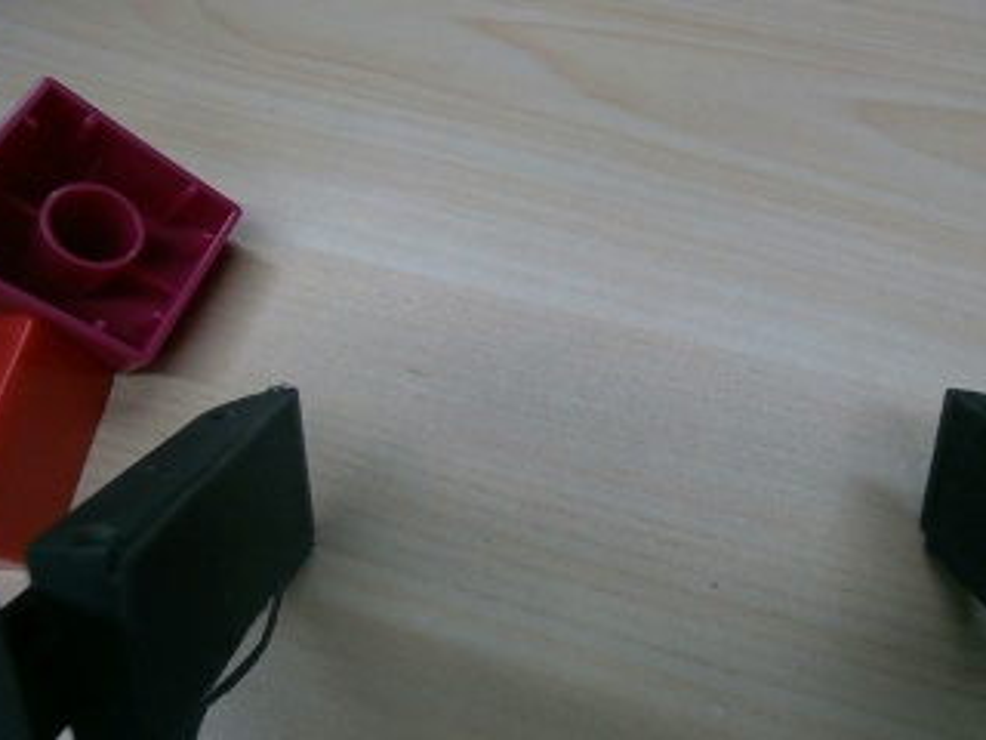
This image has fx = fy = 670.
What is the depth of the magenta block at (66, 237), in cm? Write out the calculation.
Actual size ≈ 3.2 cm
Edges: (18, 308), (135, 138)
Size in the image = sqrt((135 - 18)^2 + (308 - 138)^2) = 206 px
Depth = focal length * actual size / size in the image = 670 * 3.2 / 206 = 10.4 cm
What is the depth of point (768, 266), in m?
0.121
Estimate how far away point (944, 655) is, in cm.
9.1
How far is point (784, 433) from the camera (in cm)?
10.6
